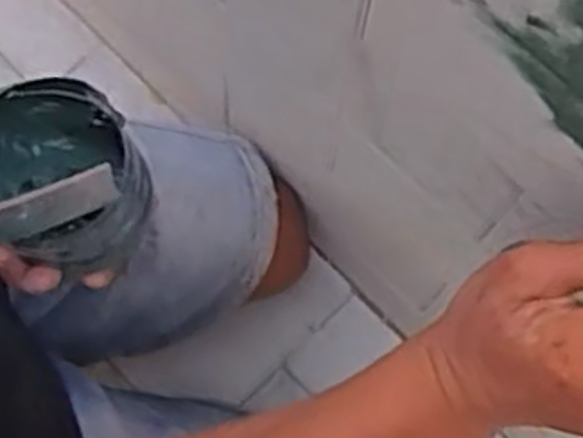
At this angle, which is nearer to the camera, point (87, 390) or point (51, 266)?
point (51, 266)

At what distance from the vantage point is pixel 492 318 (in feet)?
1.327

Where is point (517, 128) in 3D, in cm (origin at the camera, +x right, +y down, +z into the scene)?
(9.5, -3.8, 44.2)

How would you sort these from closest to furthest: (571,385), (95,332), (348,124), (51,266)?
1. (571,385)
2. (51,266)
3. (348,124)
4. (95,332)

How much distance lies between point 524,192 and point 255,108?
10.97 inches

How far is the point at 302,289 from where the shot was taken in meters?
0.854

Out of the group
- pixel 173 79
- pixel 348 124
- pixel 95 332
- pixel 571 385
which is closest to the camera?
pixel 571 385

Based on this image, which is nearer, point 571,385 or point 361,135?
point 571,385

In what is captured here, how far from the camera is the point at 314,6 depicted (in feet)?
1.666

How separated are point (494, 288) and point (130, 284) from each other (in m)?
0.314

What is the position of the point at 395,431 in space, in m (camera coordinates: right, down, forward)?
(0.042, 0.087, 0.426)

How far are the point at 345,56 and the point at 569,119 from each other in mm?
152

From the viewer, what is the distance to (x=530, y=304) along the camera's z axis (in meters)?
0.400

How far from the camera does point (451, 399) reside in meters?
0.425

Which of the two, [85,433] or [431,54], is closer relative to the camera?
[431,54]

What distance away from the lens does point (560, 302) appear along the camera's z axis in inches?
15.64

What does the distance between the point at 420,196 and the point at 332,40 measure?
11.3 centimetres

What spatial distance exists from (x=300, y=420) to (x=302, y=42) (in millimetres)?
217

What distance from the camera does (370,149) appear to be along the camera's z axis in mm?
594

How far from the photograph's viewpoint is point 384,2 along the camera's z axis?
0.450 m

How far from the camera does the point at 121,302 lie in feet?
2.165

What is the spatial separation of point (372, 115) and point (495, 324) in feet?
0.599

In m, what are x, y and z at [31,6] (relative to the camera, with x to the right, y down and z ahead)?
(-0.228, -0.187, 0.902)
